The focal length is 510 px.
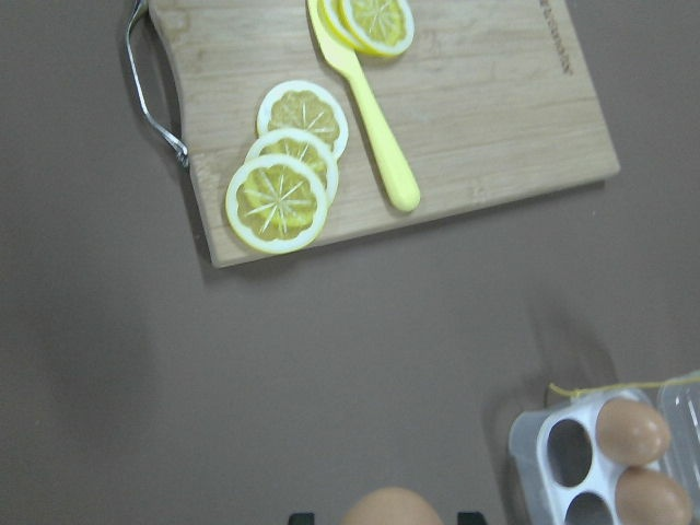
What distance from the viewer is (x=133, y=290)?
0.28 metres

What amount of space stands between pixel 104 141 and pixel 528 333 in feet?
1.01

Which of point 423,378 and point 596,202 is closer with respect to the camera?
point 423,378

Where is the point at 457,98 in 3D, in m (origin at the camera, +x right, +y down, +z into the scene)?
(0.078, -0.121, 0.369)

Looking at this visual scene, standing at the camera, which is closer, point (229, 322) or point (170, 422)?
point (170, 422)

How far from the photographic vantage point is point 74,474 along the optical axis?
257mm

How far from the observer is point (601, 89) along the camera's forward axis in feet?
1.47

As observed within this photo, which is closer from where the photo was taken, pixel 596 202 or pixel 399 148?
pixel 399 148

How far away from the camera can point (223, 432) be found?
28.5 centimetres

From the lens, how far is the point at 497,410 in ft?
1.15

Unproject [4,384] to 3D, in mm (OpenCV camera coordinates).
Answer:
(-173, 60, 254)

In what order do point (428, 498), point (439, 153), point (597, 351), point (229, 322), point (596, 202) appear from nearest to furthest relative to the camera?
1. point (229, 322)
2. point (428, 498)
3. point (439, 153)
4. point (597, 351)
5. point (596, 202)

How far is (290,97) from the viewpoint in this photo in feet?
1.04

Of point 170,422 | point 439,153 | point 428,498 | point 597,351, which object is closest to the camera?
point 170,422

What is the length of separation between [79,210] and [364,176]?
0.17 meters

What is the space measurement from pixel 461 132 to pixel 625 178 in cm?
17.5

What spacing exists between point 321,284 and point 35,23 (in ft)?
0.74

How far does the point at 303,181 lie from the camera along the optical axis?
0.993 feet

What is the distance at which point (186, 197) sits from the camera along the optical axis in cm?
30.3

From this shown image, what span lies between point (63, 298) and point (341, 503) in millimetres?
195

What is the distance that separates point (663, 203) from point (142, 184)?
425 mm

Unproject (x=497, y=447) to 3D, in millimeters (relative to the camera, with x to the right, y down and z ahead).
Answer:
(99, 123, 344)

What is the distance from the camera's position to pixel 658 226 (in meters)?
0.44
